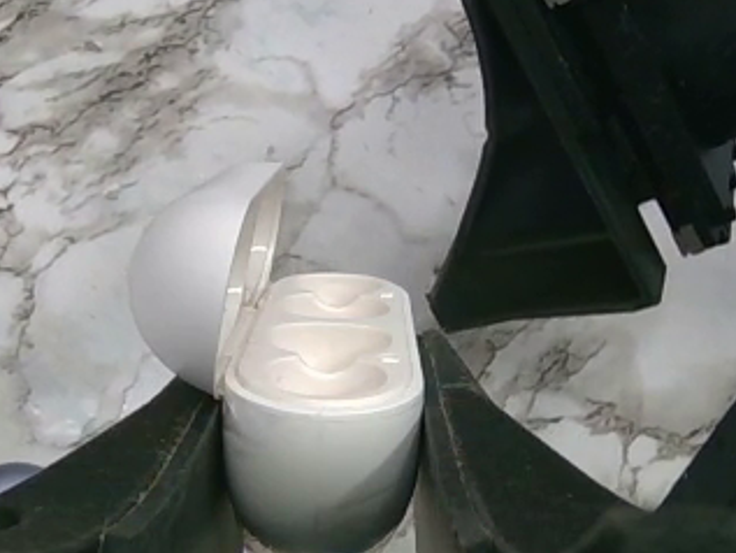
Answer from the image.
The distance from the camera to the surface at (539, 431) comes out to 34 cm.
The distance from the camera to the surface at (210, 519) comes out to 11 cm.
The distance from the camera to the surface at (145, 26) comes out to 37 cm.
The distance from the camera to the surface at (542, 235) comes out to 27 cm.
